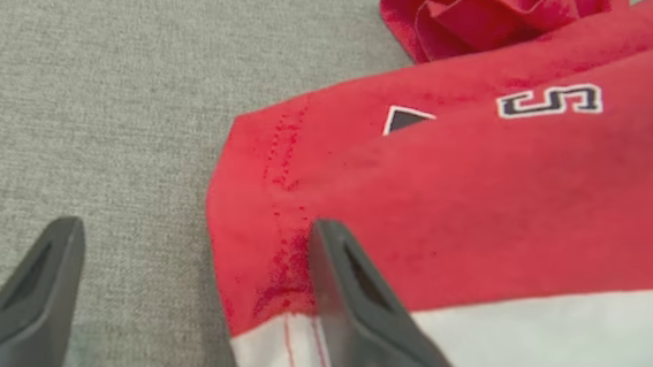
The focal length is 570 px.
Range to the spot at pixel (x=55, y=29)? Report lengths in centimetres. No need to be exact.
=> 18 cm
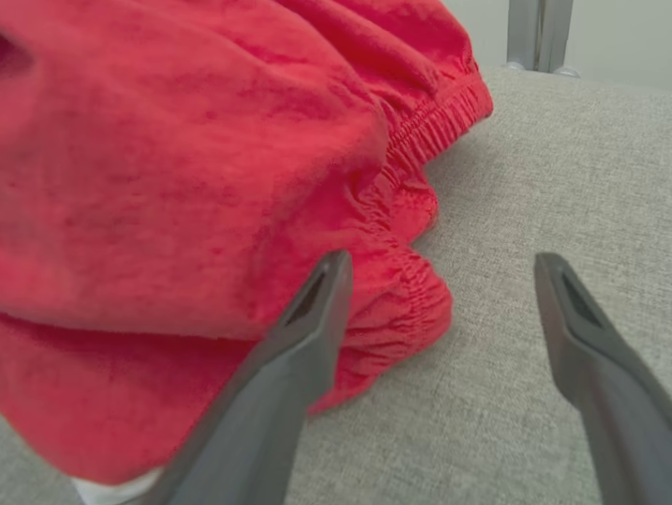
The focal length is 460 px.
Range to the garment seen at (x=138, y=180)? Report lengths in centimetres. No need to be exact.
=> 9 cm
